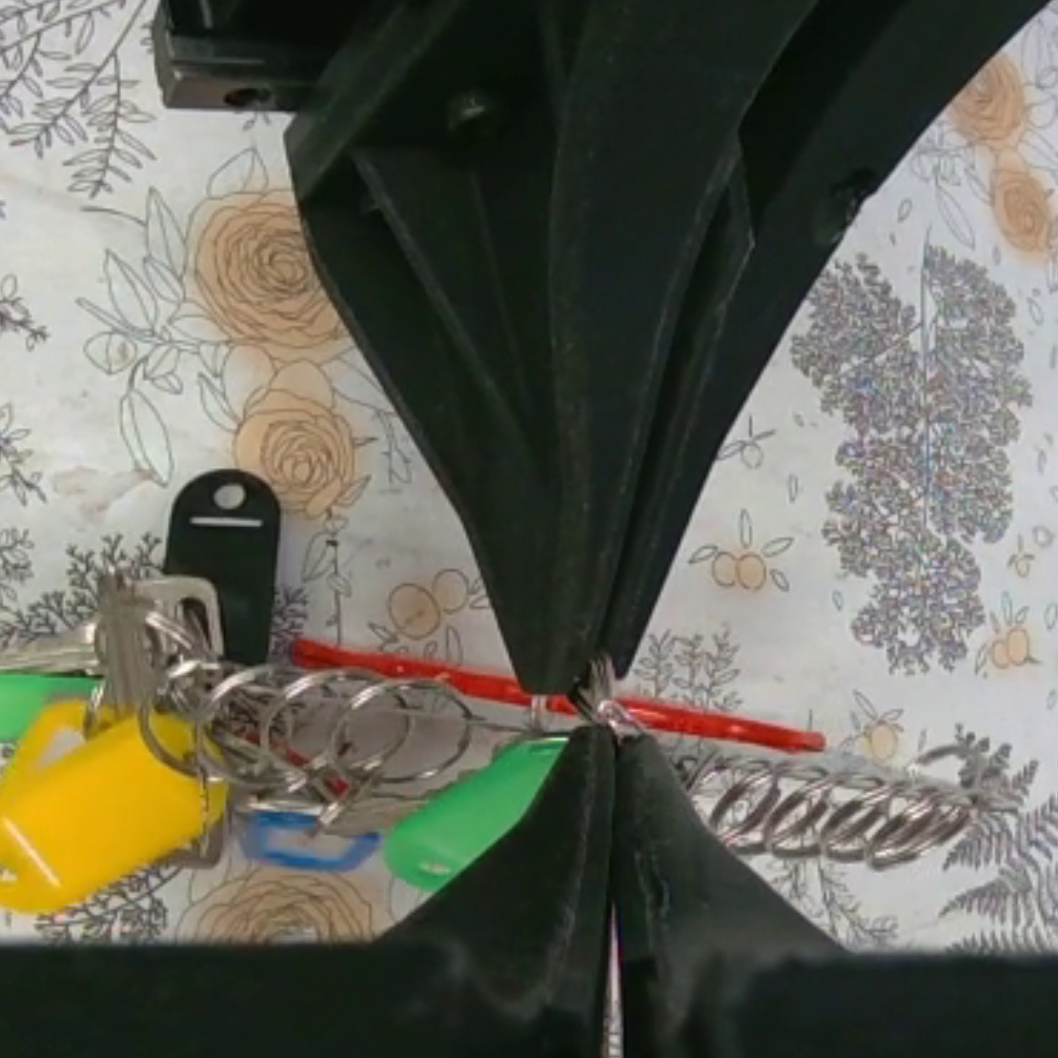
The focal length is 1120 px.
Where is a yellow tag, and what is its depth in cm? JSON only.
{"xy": [81, 807], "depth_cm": 17.3}
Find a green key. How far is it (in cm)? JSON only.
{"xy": [470, 819], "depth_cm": 16.7}
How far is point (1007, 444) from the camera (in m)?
0.339
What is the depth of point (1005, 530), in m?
0.334
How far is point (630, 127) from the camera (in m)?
0.103
